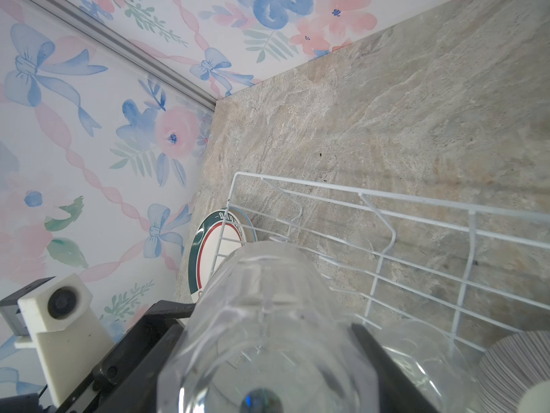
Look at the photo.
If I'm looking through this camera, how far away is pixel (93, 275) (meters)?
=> about 0.538 m
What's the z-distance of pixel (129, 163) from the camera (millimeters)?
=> about 580 mm
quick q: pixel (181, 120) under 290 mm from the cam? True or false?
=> false
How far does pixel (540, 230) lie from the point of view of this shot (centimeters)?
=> about 22.3 cm
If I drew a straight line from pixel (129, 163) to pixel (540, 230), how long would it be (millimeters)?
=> about 723 mm
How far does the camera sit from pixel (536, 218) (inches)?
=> about 8.7 in
